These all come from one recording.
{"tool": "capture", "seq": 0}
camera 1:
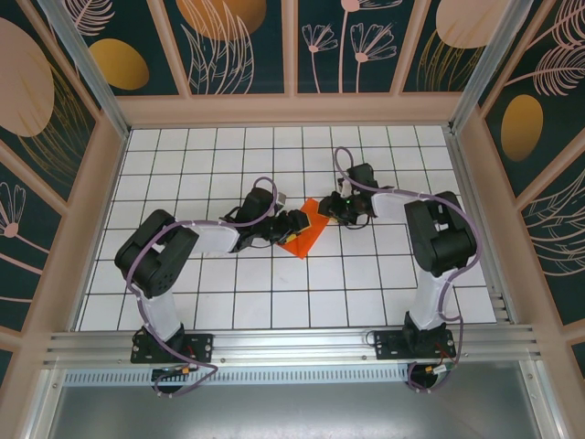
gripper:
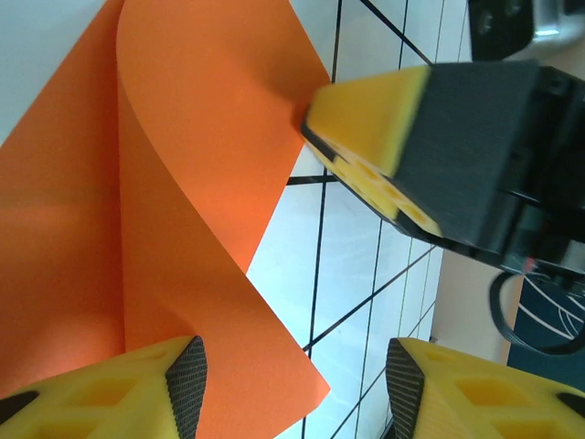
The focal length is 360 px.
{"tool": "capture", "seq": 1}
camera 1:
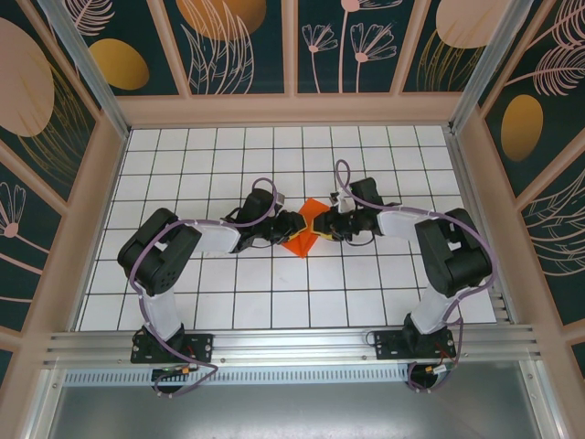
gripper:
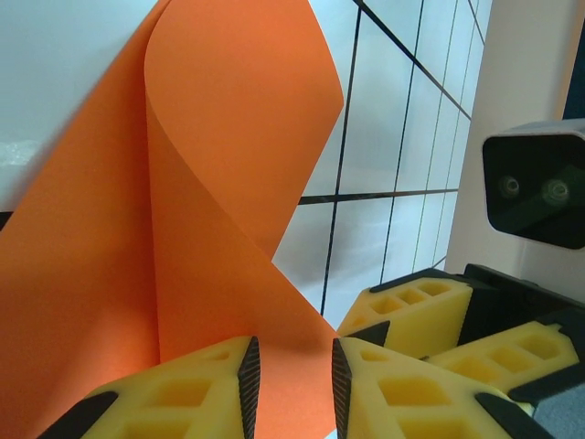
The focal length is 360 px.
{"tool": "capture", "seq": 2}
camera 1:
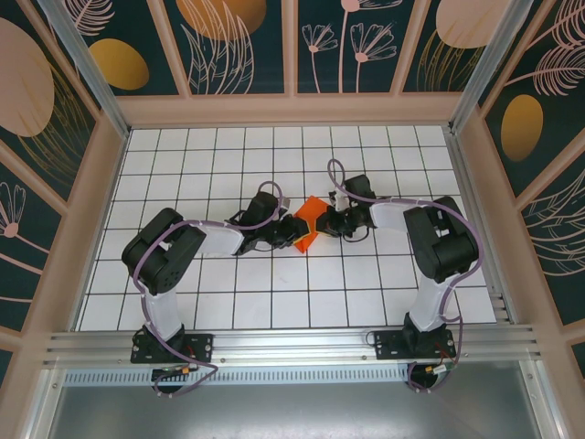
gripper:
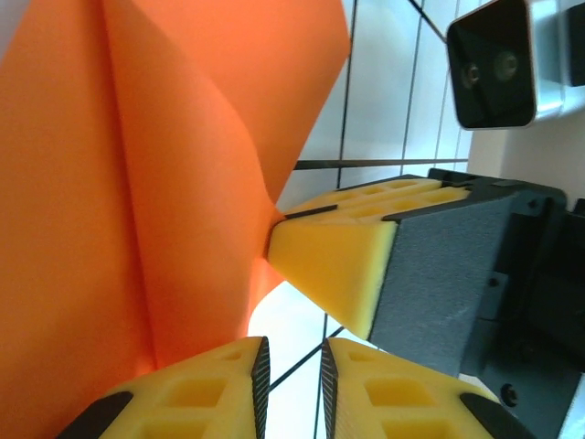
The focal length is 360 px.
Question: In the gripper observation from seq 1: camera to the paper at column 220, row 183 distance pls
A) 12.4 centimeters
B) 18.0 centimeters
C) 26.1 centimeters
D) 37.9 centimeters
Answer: A) 12.4 centimeters

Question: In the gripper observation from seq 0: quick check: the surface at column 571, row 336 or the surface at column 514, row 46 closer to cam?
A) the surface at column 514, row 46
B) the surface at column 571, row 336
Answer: A) the surface at column 514, row 46

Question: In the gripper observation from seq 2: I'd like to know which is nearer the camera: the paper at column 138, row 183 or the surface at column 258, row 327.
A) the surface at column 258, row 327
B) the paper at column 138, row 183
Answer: B) the paper at column 138, row 183

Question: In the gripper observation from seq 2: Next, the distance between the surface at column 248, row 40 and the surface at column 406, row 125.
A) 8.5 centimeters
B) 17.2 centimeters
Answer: B) 17.2 centimeters

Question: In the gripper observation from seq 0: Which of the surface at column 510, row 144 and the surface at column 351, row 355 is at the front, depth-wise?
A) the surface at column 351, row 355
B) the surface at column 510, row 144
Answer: B) the surface at column 510, row 144

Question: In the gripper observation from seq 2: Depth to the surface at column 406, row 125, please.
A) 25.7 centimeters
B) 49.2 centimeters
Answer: A) 25.7 centimeters

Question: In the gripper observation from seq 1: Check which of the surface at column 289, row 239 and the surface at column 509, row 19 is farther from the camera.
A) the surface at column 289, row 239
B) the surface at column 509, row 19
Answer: B) the surface at column 509, row 19

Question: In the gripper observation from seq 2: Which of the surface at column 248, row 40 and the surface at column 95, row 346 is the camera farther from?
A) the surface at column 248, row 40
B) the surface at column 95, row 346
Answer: A) the surface at column 248, row 40

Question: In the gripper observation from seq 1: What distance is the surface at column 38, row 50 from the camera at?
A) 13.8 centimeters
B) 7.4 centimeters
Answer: B) 7.4 centimeters

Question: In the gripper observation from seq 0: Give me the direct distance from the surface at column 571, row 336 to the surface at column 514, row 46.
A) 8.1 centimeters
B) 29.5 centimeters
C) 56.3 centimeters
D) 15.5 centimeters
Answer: C) 56.3 centimeters

